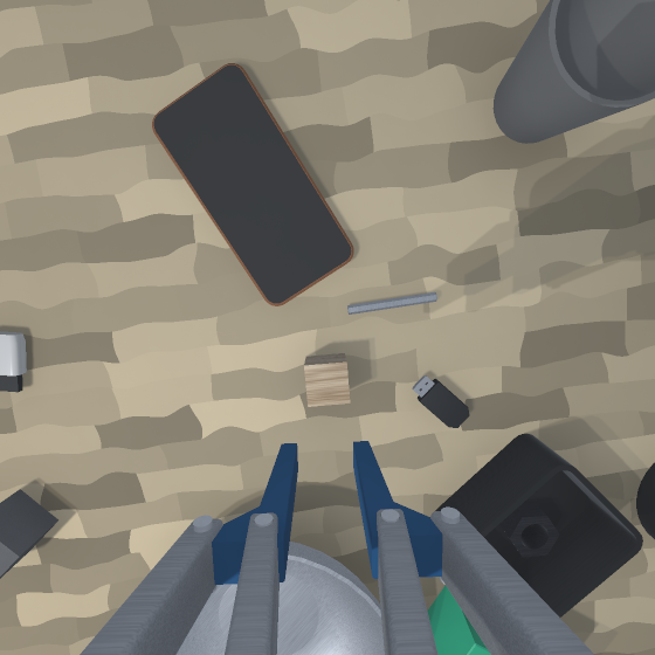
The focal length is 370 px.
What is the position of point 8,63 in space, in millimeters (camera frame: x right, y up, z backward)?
(-211, 174, -245)

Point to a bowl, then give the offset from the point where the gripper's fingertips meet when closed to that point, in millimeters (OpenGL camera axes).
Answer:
(303,612), offset (-19, -180, -156)

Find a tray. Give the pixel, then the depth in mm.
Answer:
(569,509), 288 mm

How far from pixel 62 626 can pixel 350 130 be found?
1.469 feet

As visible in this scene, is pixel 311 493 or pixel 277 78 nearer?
pixel 277 78

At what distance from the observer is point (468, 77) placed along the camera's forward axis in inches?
9.74

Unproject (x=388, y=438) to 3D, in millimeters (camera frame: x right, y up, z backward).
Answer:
(47, -84, -282)

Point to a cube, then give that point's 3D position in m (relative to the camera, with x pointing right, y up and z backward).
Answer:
(326, 379), at (0.000, -0.035, -0.246)

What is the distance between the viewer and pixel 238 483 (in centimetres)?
28.7

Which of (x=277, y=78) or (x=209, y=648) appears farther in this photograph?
(x=209, y=648)

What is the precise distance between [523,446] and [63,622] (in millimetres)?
392

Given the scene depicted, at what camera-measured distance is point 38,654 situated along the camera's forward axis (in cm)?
30.7

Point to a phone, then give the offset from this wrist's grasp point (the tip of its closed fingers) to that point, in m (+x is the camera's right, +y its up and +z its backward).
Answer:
[253,185], offset (-0.049, 0.145, -0.106)

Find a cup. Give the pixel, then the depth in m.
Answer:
(593, 59), 0.221 m

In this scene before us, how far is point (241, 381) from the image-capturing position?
276 millimetres

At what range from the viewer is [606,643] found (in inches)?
12.15

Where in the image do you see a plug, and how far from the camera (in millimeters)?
[441, 401], 268 millimeters

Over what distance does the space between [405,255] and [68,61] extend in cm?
25.9

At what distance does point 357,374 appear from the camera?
0.28m

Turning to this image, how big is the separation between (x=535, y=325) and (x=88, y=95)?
349 millimetres

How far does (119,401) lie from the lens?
10.91 inches

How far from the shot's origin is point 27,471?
0.28m
